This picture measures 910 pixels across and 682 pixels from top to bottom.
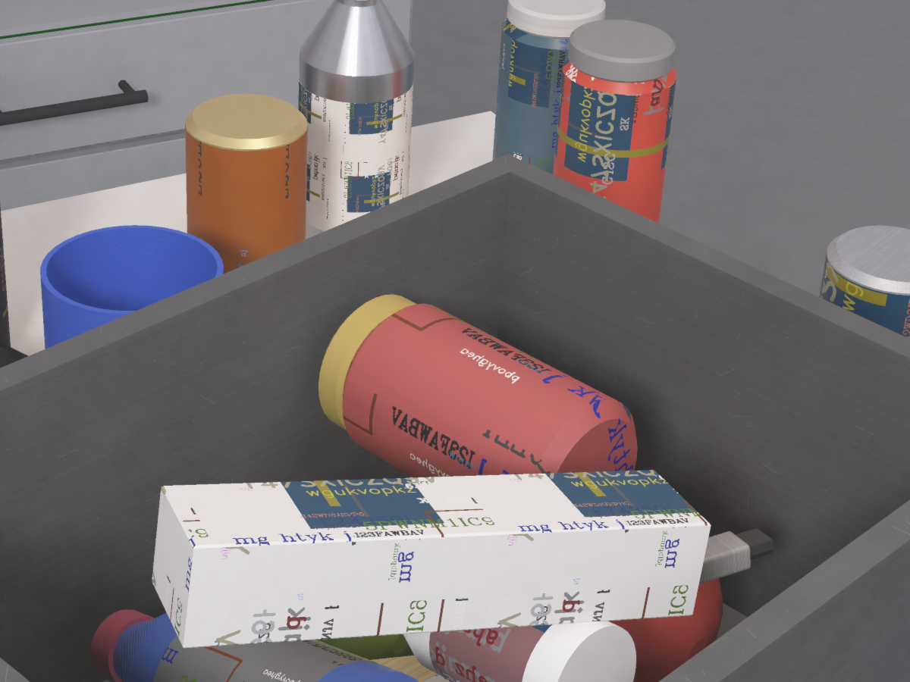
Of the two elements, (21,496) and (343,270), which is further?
(343,270)

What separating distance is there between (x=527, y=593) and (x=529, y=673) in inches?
1.20

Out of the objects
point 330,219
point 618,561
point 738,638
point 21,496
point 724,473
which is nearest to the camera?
point 738,638

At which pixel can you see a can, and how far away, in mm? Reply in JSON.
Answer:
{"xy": [246, 176], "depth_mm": 1060}

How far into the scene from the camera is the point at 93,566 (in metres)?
0.826

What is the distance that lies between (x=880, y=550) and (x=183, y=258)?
0.452m

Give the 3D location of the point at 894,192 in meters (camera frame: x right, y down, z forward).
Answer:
(0.612, -0.207, 2.771)

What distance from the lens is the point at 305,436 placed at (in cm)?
89.6

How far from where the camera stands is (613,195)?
115.6 cm

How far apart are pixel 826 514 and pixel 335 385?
0.220 meters

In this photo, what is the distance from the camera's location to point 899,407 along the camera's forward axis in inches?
32.14

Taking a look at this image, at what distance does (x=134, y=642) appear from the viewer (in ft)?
2.510

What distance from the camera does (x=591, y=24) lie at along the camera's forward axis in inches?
45.51

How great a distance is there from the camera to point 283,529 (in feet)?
2.168

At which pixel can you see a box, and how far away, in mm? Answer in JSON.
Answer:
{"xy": [422, 555], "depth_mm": 674}

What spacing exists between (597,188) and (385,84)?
0.449 feet

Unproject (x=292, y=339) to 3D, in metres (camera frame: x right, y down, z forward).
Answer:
(-0.070, 0.000, 0.862)

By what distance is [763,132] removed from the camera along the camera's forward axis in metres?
2.919

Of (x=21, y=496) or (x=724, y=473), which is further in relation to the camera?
(x=724, y=473)
